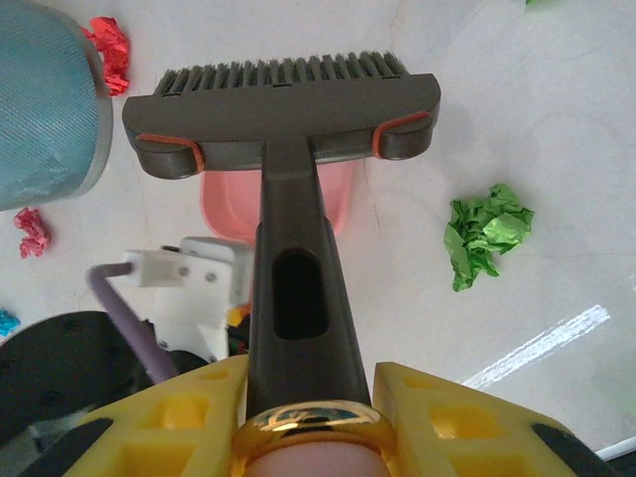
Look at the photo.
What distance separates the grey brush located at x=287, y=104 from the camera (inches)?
Approximately 6.1 inches.

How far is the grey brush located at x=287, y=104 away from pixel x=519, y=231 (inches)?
Approximately 6.8 inches.

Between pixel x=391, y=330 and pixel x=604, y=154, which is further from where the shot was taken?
Pixel x=391, y=330.

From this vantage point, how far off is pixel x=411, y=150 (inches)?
Approximately 6.1 inches.

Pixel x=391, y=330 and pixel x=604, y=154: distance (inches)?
Approximately 7.6 inches.

